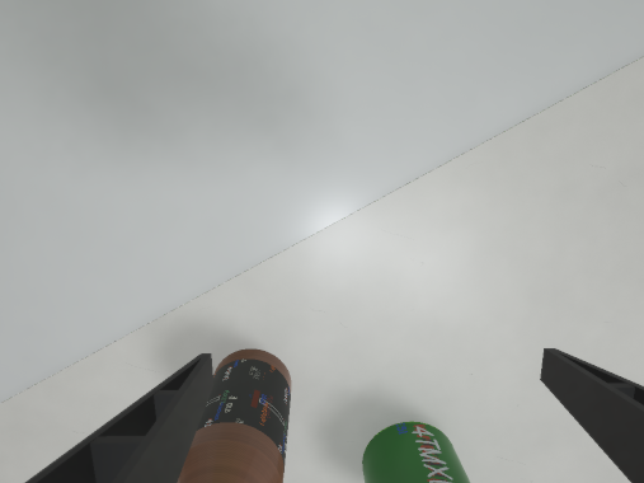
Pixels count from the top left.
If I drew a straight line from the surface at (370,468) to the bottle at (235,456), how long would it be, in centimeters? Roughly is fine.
roughly 14 cm
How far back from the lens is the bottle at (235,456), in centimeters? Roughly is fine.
roughly 19 cm
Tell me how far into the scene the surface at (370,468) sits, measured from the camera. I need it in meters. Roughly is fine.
roughly 0.29 m
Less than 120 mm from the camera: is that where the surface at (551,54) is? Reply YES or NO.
NO
